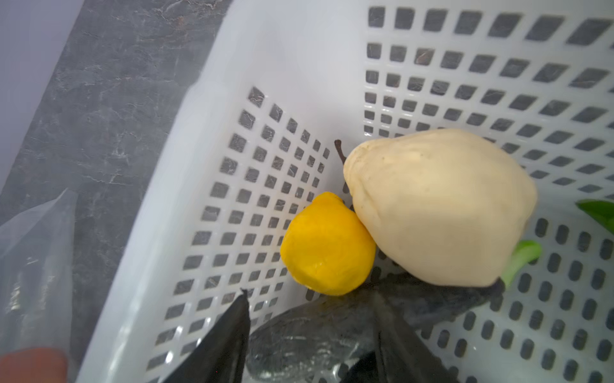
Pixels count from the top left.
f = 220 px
### Sweeping across the picture rightward, which of the beige pear or the yellow lemon gets touched first?
the yellow lemon

### Going to the beige pear and then back again, does the gripper move rightward first, in the camera's view?
yes

### Would turning the camera to the left make the white basket at (499, 69) drift toward the edge of the frame?
yes

